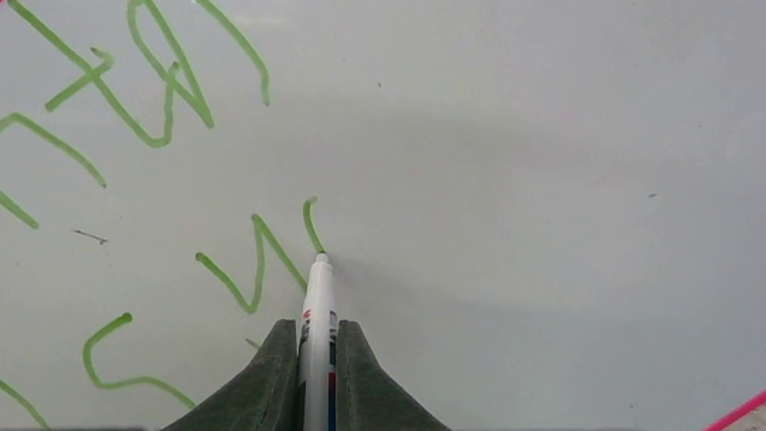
Looking down from my wrist, is the board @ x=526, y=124 off to my left? True or false? Answer: false
The board: how far in front of the fingers, along the direction the hand points, in m? No need to be exact. Answer: 0.07
